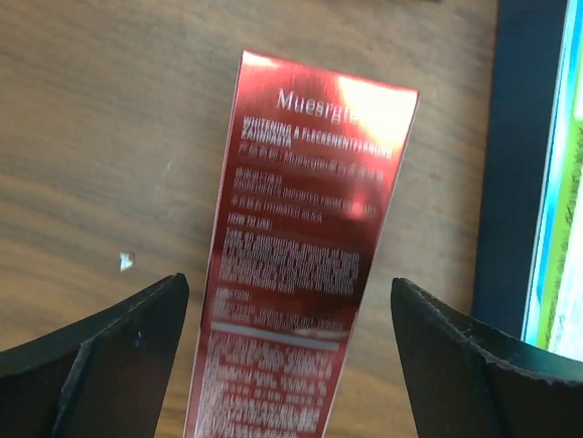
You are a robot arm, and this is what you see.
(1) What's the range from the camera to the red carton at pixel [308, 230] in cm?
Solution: The depth is 13.0 centimeters.
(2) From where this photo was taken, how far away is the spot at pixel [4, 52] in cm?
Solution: Somewhere near 15.5 centimeters.
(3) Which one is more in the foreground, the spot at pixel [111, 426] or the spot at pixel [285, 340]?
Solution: The spot at pixel [111, 426] is closer to the camera.
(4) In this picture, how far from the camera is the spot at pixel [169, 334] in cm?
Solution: Its depth is about 13.0 centimeters.
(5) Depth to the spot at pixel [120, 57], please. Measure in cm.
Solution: 15.5 centimeters.
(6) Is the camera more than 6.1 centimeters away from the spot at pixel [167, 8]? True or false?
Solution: true
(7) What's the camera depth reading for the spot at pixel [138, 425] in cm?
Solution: 10.7 centimeters from the camera.
